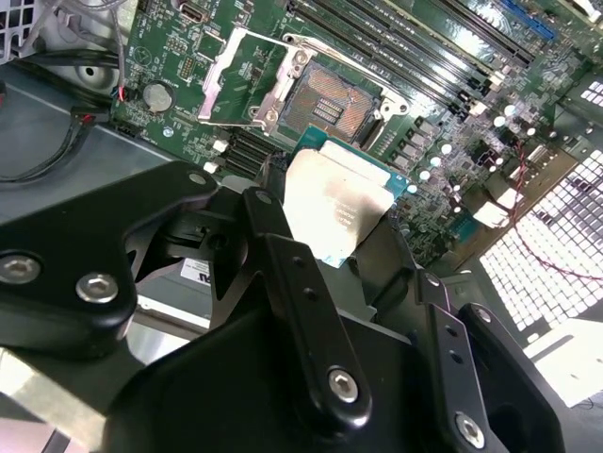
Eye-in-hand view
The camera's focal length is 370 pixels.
Find the real distance, not the image one, between the spot at (x=505, y=365) and the cpu cover at (x=237, y=79). (in meters) Number only.

0.239

Find the real distance, not the image one, between the spot at (x=527, y=83) and the spot at (x=546, y=292). (in meters) Number only.

0.144

Find the real distance, not the image one, between the spot at (x=546, y=73) and the spot at (x=367, y=362). (in meters) Number only.

0.270

